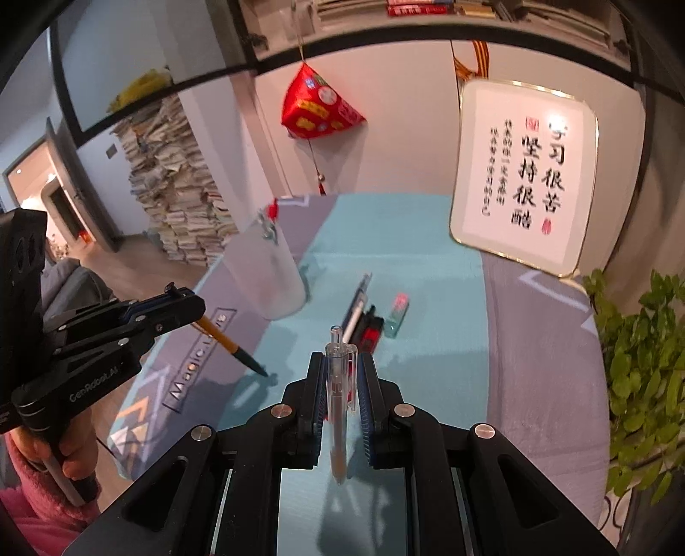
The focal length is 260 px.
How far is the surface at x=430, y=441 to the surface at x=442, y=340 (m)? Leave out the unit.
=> 0.205
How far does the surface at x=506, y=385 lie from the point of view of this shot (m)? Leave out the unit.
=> 0.201
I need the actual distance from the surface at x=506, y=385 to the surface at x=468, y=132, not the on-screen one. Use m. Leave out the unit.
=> 0.307
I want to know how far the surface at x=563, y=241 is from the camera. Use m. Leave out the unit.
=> 0.241
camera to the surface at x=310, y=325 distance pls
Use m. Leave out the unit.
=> 0.304
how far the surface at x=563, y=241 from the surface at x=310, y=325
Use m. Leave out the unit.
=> 0.340
